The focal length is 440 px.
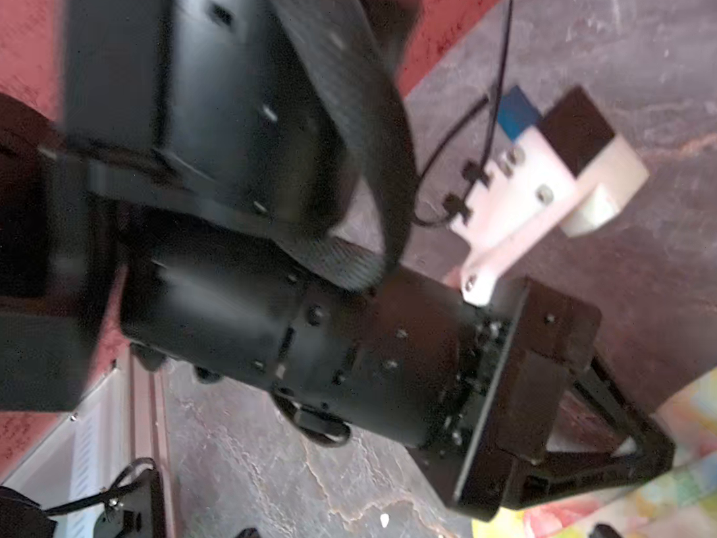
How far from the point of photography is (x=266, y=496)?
313mm

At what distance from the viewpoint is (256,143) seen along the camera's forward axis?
10.5 centimetres

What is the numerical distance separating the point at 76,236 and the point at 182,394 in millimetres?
376

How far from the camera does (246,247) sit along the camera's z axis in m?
0.136

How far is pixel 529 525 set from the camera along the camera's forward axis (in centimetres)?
18.1

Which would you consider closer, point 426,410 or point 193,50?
point 193,50

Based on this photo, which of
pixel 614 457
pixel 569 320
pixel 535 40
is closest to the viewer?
pixel 569 320

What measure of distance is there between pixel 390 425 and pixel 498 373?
4.1 centimetres

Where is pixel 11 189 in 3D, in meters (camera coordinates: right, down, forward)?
(-0.086, -0.018, 0.126)

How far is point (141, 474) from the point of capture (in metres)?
0.401

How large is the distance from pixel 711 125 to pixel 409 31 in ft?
0.820

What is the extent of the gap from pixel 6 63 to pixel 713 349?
1.827ft

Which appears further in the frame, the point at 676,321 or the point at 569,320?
the point at 676,321

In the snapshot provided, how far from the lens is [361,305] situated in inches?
5.31

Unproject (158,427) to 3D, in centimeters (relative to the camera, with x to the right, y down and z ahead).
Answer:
(-19.0, 14.4, 44.8)

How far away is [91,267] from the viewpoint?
117 mm

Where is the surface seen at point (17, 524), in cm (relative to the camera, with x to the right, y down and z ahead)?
(-19.3, 13.8, 27.2)

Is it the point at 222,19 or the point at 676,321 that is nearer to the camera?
the point at 222,19

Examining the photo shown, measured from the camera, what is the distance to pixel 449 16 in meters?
0.545

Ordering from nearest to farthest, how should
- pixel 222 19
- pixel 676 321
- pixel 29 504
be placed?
1. pixel 222 19
2. pixel 676 321
3. pixel 29 504

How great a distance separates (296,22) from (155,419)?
45.1 cm

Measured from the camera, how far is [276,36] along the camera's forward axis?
94 millimetres

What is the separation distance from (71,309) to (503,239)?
5.08 inches
